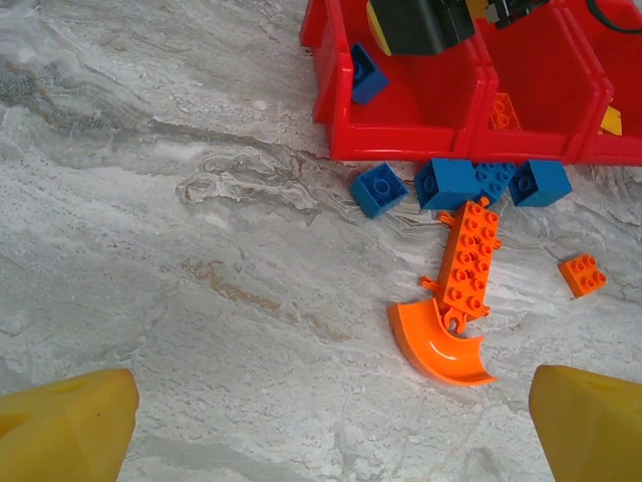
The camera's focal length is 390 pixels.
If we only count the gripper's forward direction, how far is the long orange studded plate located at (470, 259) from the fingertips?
20.0 centimetres
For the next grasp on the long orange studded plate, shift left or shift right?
right
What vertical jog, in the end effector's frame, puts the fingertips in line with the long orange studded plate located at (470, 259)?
7.2 centimetres down
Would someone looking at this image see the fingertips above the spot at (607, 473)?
yes
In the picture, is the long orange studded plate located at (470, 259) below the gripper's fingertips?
no
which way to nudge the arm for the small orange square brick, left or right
right
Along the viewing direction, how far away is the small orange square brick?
34.4 centimetres
